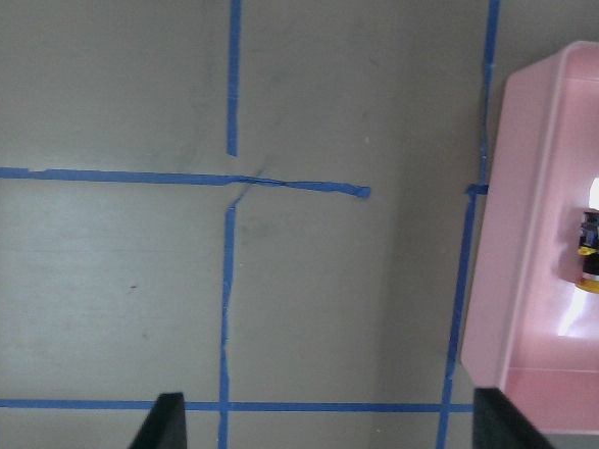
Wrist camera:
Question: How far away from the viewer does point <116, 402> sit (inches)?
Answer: Estimated at 18.8 inches.

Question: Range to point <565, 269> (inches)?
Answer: Roughly 18.8 inches from the viewpoint.

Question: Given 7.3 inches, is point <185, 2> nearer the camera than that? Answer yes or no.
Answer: No

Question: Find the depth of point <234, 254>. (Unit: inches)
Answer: It's roughly 18.2 inches from the lens.

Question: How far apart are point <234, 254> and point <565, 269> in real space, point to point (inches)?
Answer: About 13.0 inches, straight-line.

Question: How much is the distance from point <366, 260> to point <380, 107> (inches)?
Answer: It's about 5.8 inches.

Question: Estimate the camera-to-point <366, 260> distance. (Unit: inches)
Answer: Looks like 18.5 inches.

